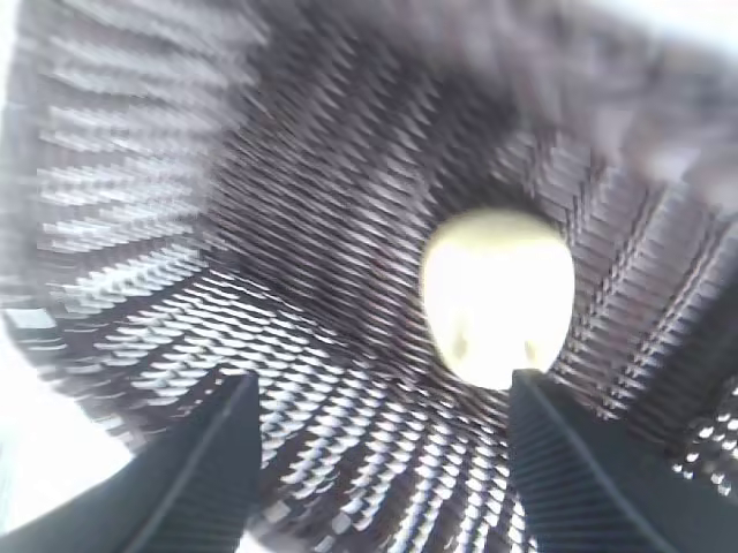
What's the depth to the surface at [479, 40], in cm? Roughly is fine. Around 19 centimeters.
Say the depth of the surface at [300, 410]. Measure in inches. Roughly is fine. It's 9 inches away.
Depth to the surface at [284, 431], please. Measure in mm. Estimated at 218 millimeters.
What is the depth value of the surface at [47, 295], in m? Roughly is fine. The camera is 0.21 meters from the surface at [47, 295].
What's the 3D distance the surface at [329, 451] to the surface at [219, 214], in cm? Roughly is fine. roughly 10 centimeters
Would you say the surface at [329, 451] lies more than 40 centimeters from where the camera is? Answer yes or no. no
